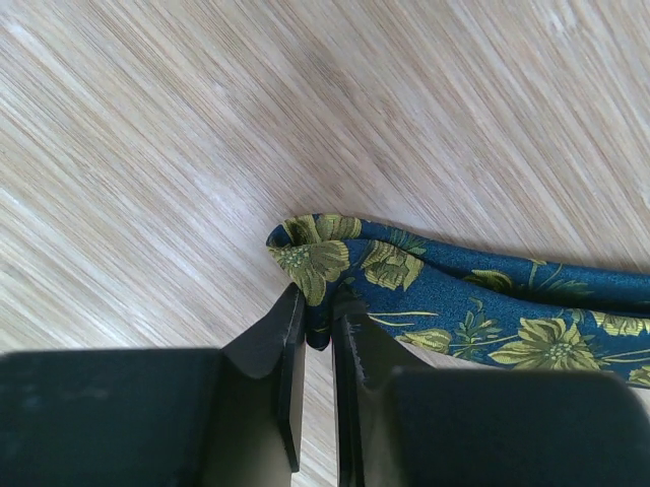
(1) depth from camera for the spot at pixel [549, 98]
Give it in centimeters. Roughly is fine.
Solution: About 13 centimeters.
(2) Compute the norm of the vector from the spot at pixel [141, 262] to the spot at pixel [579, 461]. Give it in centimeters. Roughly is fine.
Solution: Around 15 centimeters, point to point.
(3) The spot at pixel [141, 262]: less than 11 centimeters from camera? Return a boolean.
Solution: false
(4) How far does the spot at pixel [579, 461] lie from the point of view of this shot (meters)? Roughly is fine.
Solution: Close to 0.03 meters.
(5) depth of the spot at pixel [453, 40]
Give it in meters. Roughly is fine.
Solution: The camera is 0.12 meters from the spot at pixel [453, 40].
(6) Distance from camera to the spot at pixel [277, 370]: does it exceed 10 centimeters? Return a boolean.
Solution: false
